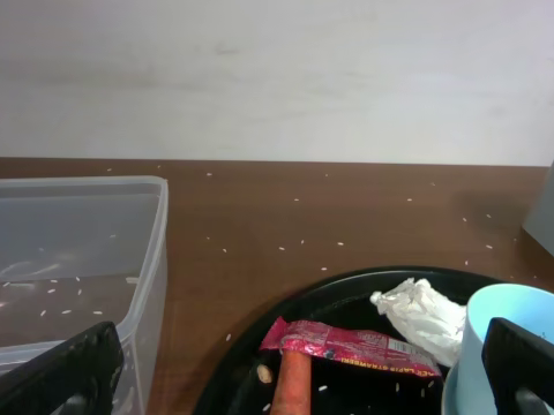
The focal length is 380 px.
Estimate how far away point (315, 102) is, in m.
0.59
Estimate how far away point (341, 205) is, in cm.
51.3
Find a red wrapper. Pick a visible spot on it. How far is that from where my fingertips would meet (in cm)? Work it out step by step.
Where the fingertips would meet: pixel (302, 341), depth: about 9.5 cm
Red wrapper: pixel (352, 344), depth: about 26.7 cm
Ahead = object depth - fingertip depth = 26.7 - 9.5 = 17.2 cm
Right of the fingertips: about 3.4 cm
Down from the fingertips: about 6.3 cm
Distance = sqrt(ahead^2 + right^2 + down^2) = sqrt(17.2^2 + 3.4^2 + 6.3^2) = 18.6 cm
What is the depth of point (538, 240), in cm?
46.4
